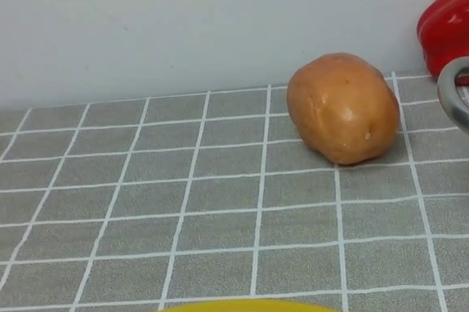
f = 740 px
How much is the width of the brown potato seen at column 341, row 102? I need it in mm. 60
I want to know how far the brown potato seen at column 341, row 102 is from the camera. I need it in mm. 428
